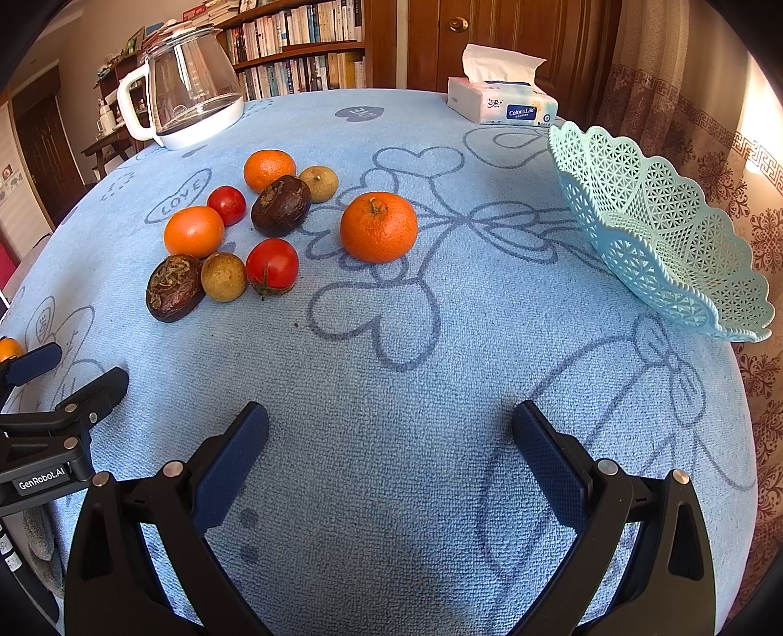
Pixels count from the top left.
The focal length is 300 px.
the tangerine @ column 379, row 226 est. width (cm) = 3.7
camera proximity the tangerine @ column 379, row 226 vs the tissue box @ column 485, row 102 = tangerine
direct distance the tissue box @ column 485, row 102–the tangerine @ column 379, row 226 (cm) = 27.4
